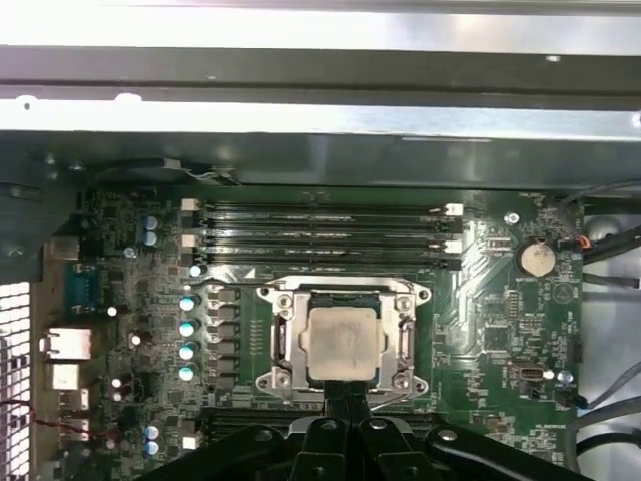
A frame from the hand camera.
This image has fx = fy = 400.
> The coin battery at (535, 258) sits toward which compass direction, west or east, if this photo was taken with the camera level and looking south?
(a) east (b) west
(b)
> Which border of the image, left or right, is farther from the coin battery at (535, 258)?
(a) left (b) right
(a)
